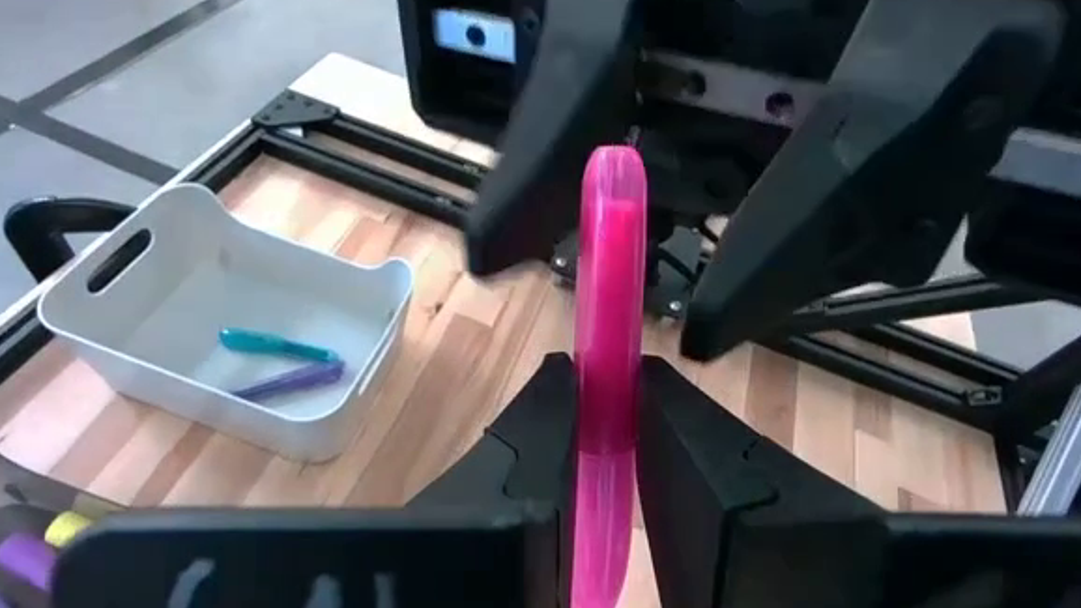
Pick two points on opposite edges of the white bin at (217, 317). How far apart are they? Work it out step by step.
True span ≈ 14.7 cm
Opposite edges: (183, 416), (253, 228)
Apparent span = √((253 − 183)² + (416 − 228)²) = 201 px
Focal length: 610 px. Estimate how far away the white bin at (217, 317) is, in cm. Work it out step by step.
Distance = focal length × true span / apparent span = 610 × 14.7 / 201 = 44.6 cm
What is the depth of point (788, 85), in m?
0.126
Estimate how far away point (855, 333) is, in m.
0.555
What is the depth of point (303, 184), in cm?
55.3
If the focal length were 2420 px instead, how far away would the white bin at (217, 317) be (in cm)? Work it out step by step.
Distance = focal length × true span / apparent span = 2420 × 14.7 / 201 = 177.0 cm
